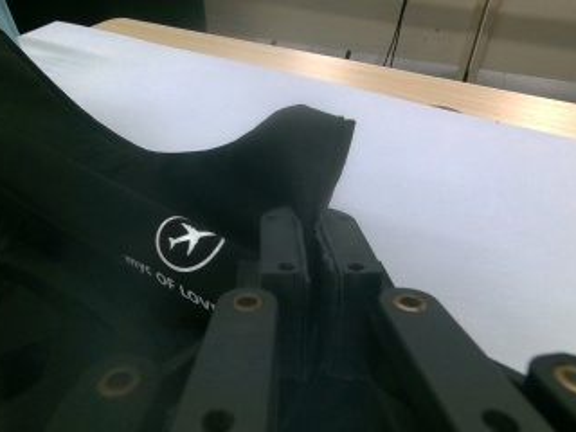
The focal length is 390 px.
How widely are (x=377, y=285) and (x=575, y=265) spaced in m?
0.19

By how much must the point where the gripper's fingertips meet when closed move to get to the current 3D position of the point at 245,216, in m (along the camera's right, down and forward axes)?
(-0.018, -0.006, 0.024)

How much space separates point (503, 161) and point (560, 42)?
1.19 metres

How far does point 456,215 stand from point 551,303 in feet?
0.23

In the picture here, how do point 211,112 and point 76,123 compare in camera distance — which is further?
point 211,112

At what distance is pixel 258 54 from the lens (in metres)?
0.48

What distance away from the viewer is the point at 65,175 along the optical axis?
0.530ft

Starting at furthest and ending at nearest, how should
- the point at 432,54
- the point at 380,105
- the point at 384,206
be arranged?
the point at 432,54
the point at 380,105
the point at 384,206

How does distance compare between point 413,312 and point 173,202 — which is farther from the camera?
point 173,202

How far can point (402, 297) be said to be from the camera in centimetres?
7.2

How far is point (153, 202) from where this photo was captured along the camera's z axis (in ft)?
0.49

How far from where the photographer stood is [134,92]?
0.38 m

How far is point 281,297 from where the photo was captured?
78mm

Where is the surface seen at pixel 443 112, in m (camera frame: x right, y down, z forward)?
(0.129, -0.086, 0.331)

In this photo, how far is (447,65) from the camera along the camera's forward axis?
1342 millimetres

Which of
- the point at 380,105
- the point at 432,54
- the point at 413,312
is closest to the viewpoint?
the point at 413,312

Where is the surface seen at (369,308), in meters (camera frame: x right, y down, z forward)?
(0.016, 0.018, 0.077)

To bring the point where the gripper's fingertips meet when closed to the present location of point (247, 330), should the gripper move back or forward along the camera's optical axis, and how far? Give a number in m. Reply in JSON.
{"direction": "back", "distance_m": 0.050}

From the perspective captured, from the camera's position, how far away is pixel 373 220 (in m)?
0.24

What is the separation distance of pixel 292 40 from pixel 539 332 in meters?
1.50

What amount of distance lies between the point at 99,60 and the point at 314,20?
115.1 centimetres

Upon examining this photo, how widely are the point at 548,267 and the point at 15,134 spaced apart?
0.888ft

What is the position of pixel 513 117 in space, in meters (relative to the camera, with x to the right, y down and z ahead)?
(0.201, -0.087, 0.356)

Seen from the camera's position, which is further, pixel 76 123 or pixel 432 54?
pixel 432 54

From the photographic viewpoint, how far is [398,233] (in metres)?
0.23

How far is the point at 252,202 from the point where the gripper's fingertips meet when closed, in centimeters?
2.9

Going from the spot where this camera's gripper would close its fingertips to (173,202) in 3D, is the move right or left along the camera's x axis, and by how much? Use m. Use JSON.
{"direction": "left", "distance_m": 0.048}
